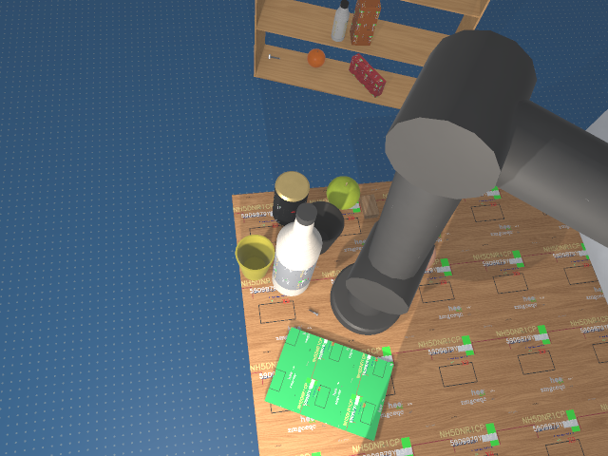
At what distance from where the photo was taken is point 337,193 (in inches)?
40.68

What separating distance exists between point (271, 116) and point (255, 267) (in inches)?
47.61

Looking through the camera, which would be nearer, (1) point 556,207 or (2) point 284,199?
(1) point 556,207

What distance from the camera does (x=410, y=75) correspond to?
2.257 m

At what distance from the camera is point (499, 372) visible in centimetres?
97.5

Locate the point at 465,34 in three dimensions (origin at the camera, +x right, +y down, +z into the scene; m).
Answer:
(0.150, -0.180, 0.472)

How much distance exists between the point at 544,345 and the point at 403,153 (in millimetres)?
720

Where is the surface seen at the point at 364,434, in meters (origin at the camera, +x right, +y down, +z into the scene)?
(0.106, 0.364, 0.895)

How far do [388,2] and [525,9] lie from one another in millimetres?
696

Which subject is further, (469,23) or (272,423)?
(469,23)

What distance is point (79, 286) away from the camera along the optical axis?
5.660 feet

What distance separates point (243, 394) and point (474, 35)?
1.414m

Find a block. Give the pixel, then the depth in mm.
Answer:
(369, 206), 1073 mm

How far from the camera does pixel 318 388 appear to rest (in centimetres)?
92.0

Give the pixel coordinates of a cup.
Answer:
[255, 256]

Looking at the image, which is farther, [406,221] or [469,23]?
[469,23]

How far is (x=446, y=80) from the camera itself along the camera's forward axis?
1.461ft

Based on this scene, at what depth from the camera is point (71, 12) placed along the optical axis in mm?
2208

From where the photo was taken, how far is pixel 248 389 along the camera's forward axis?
64.76 inches
